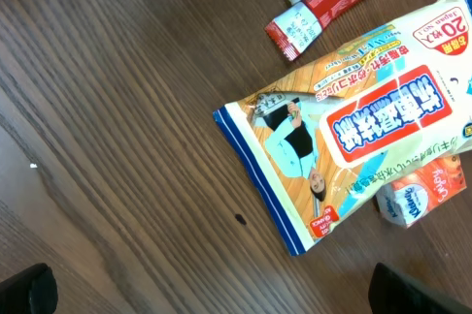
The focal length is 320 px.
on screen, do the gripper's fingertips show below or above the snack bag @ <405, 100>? below
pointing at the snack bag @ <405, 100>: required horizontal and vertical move 14.4 centimetres right, then 1.6 centimetres up
